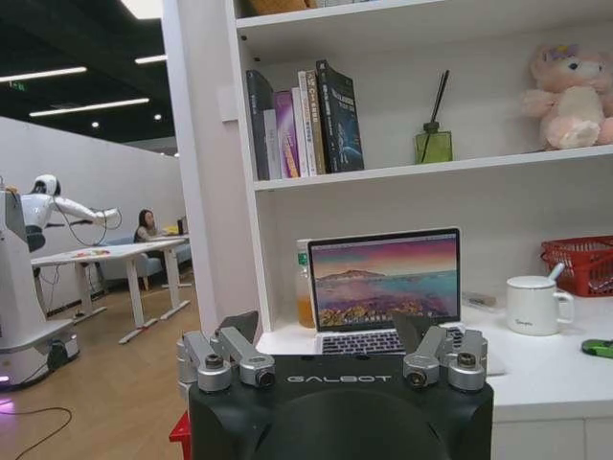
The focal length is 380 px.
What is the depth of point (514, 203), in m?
0.971
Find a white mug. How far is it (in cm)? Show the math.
Position in the image: (534, 313)
Endpoints: (540, 276), (540, 334)
Apparent size = 334 − 276 = 58 px
Physical size ≈ 10.5 cm
Distance from the camera = focal length × physical size / apparent size = 380 × 10.5 / 58 = 68.8 cm
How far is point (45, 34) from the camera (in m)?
3.976
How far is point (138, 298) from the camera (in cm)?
301.9
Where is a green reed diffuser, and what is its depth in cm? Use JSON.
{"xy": [433, 144], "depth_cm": 93.4}
